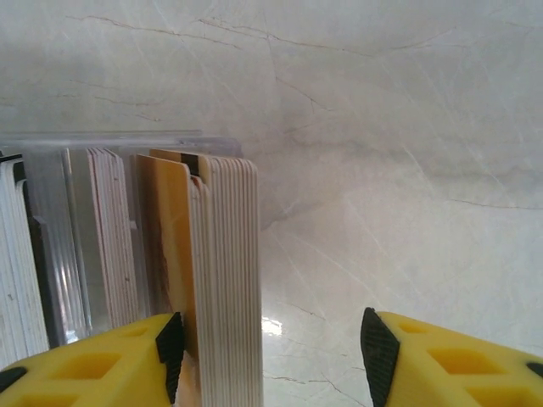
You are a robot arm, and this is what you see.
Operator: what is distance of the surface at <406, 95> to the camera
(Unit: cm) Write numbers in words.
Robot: fourteen centimetres
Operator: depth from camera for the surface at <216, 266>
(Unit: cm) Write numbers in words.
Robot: eight centimetres
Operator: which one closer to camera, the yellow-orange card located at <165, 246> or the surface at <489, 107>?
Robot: the yellow-orange card located at <165, 246>
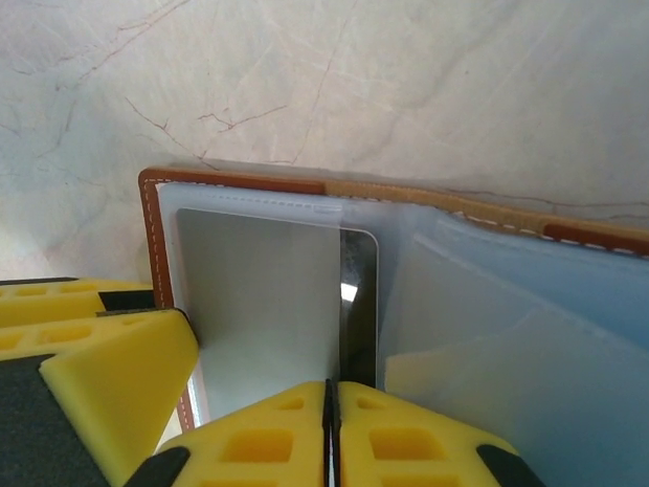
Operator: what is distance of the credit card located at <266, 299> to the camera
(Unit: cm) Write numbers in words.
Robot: ten centimetres
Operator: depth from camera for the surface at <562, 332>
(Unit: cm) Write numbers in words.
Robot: seven centimetres
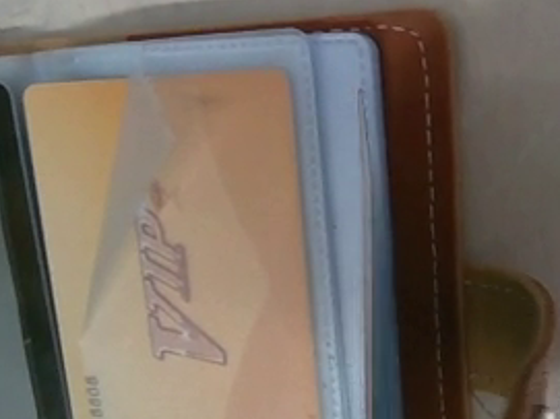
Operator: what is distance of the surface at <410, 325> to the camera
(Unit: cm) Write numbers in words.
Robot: thirteen centimetres
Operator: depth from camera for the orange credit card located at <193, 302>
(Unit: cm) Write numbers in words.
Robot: fourteen centimetres
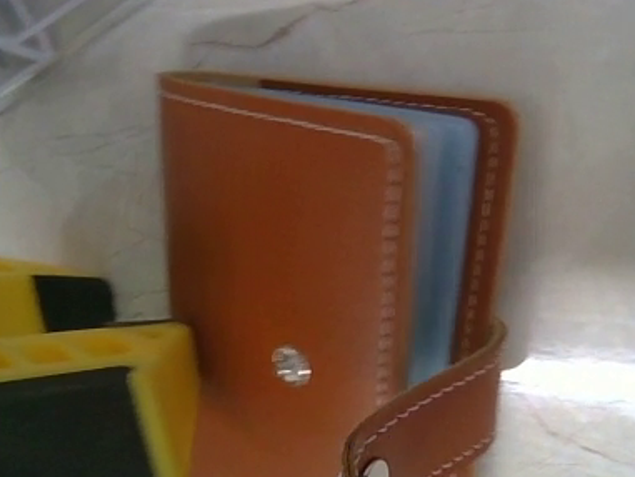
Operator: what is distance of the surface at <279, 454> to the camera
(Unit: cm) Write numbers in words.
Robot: fourteen centimetres
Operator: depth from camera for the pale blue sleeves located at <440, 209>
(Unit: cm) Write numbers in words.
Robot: twelve centimetres
